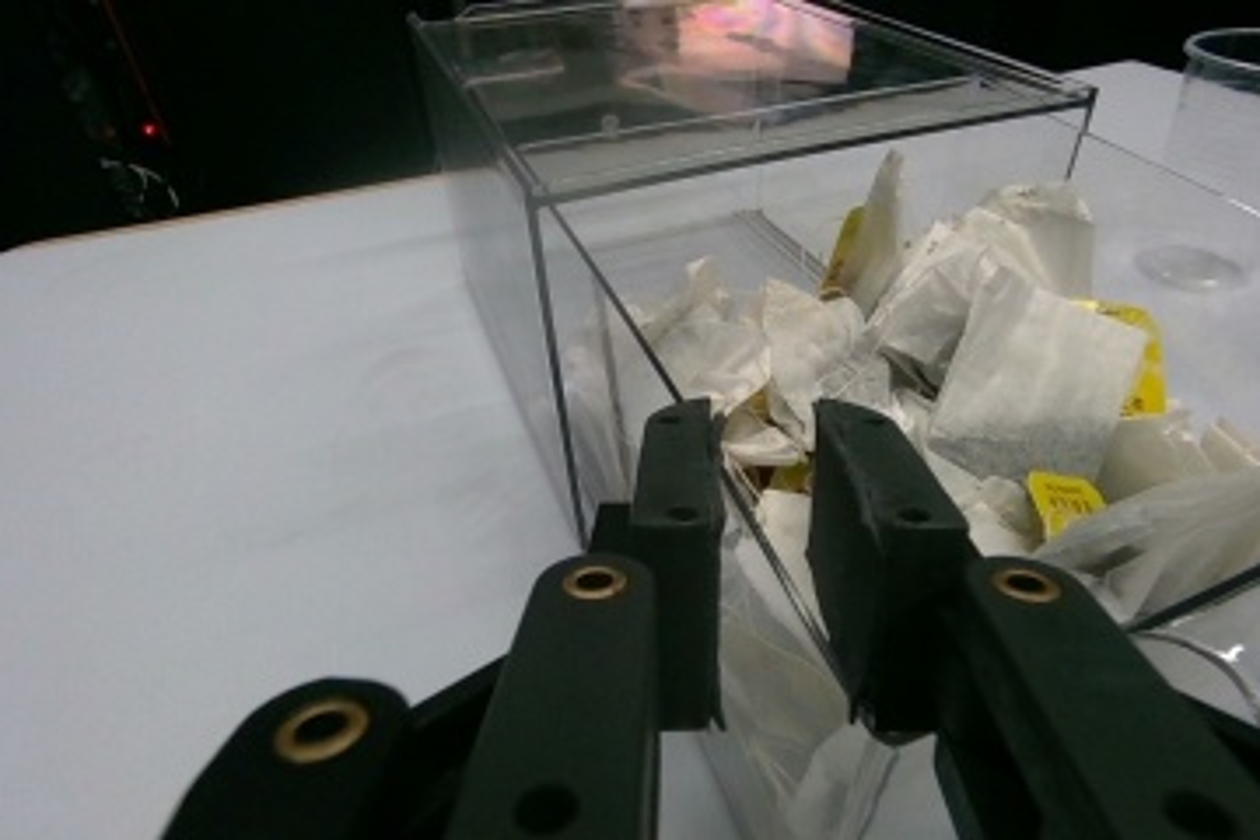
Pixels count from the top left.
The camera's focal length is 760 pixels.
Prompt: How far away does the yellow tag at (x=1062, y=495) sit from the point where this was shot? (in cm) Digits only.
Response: 16.5

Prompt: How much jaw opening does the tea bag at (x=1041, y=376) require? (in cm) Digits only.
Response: 4.1

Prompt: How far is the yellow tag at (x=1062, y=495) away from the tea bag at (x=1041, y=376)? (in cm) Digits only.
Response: 2.9

